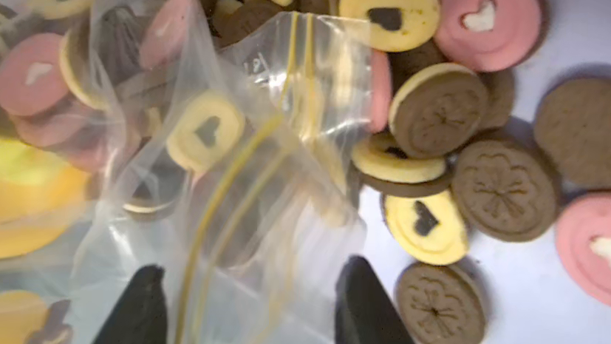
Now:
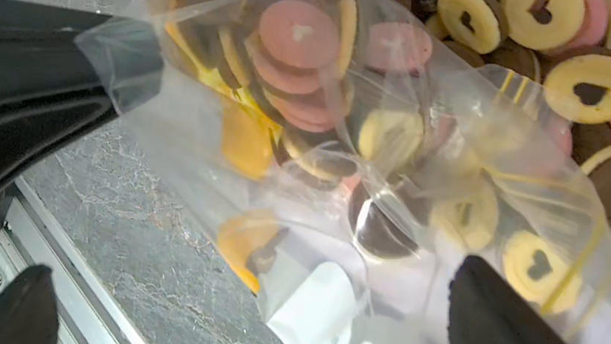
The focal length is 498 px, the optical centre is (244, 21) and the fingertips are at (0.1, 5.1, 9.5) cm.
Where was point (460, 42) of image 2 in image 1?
out of view
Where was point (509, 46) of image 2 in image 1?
out of view
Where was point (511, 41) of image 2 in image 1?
out of view
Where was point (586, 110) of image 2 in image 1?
[393, 37]
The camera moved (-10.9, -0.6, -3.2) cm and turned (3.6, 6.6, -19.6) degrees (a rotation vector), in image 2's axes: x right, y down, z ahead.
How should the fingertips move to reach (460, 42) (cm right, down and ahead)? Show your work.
Same point in image 1: out of view, so can't triangulate
Estimated depth ≈ 21.8 cm
Right of the camera = (x − centre x) × depth ÷ focal length = (460 − 244) × 21.8 ÷ 498 = 9.5 cm
Down from the camera = (y − centre y) × depth ÷ focal length = (42 − 21) × 21.8 ÷ 498 = 0.9 cm
Offset = (right, down, depth) − fingertips = (9.5, 0.9, 21.8) − (0.1, 5.1, 9.5) = (9.4, -4.2, 12.3) cm
Is that point where the fingertips would close? no
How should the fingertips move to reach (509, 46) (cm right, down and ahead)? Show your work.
Same point in image 1: out of view, so can't triangulate
Estimated depth ≈ 20.7 cm
Right of the camera = (x − centre x) × depth ÷ focal length = (509 − 244) × 20.7 ÷ 498 = 11.0 cm
Down from the camera = (y − centre y) × depth ÷ focal length = (46 − 21) × 20.7 ÷ 498 = 1.0 cm
Offset = (right, down, depth) − fingertips = (11.0, 1.0, 20.7) − (0.1, 5.1, 9.5) = (10.9, -4.1, 11.2) cm
Is that point where the fingertips would close? no
